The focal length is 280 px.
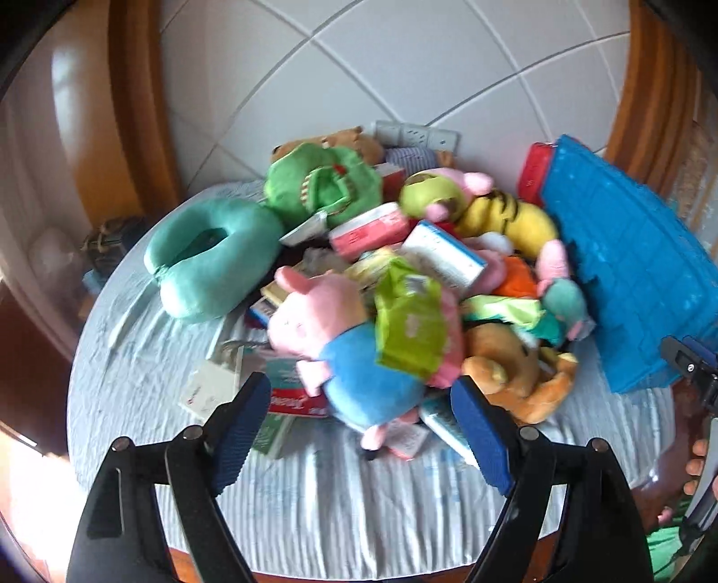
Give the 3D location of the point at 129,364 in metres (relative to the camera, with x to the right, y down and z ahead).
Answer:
(-0.385, 0.103, 0.337)

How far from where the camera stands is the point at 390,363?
0.229 metres

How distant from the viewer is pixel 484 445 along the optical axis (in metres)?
0.077

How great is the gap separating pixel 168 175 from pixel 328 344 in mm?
769

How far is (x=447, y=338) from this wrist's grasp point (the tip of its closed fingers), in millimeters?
155

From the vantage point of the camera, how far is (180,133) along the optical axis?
1.993ft

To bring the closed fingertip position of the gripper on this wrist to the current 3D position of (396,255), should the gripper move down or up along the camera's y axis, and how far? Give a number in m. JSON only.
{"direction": "up", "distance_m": 0.101}

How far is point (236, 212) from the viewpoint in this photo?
1.444 ft

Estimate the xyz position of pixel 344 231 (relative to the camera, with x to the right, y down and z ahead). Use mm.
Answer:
(-22, -114, 427)

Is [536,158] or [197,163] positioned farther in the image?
[197,163]

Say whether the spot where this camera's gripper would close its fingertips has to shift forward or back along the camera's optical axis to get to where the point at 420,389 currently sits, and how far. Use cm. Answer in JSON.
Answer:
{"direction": "forward", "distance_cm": 12.1}

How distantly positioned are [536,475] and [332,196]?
485mm

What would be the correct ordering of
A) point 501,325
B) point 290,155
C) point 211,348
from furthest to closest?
point 290,155 → point 211,348 → point 501,325

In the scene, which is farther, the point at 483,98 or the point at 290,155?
the point at 483,98

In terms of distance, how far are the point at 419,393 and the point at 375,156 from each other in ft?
1.889

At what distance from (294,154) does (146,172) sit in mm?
577

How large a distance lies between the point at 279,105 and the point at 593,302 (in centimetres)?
90.1

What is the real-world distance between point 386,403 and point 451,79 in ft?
2.675

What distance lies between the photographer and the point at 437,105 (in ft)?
2.014

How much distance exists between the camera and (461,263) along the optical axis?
37.1 cm

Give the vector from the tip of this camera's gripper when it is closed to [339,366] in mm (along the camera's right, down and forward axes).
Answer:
(-17, 25, 129)

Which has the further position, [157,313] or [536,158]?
[536,158]

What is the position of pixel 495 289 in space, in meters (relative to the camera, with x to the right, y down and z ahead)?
(0.214, -0.023, 0.393)

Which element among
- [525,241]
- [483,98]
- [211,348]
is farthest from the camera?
[483,98]

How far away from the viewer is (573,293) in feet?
1.137

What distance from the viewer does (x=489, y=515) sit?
236 millimetres

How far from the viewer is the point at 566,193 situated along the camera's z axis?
46.9 cm
